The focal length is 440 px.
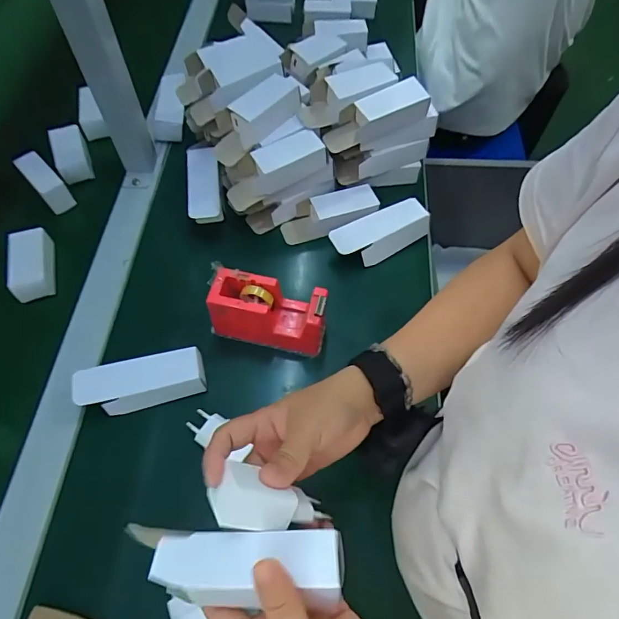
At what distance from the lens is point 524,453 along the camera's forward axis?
0.680 ft

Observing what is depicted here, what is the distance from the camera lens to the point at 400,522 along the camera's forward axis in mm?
359

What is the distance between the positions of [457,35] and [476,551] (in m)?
1.001

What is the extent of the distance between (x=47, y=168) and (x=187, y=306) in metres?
0.278

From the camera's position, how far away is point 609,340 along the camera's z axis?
0.176 meters

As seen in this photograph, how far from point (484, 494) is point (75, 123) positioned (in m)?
0.763

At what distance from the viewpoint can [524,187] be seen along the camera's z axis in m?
0.323

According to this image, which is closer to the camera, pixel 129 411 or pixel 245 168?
pixel 129 411

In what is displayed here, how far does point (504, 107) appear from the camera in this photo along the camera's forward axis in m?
1.049

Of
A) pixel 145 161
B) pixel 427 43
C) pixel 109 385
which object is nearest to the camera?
pixel 109 385

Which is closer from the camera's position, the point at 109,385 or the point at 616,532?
the point at 616,532

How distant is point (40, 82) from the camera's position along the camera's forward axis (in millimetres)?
640

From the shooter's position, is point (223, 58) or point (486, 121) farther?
point (486, 121)

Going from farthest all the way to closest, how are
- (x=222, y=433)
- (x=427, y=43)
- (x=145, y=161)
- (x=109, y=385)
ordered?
1. (x=427, y=43)
2. (x=145, y=161)
3. (x=109, y=385)
4. (x=222, y=433)

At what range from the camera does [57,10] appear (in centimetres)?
49.7

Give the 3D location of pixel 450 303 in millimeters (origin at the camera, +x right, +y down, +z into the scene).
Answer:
(116, -4, 360)

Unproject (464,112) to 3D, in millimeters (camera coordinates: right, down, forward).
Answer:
(349, -441, 1017)

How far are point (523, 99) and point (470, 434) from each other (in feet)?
3.499

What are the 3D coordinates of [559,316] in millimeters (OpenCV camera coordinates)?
(112, 3, 198)

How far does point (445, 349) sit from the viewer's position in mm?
348

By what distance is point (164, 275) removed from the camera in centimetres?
64.4

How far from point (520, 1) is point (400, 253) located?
698 millimetres

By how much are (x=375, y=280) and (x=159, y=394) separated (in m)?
0.310
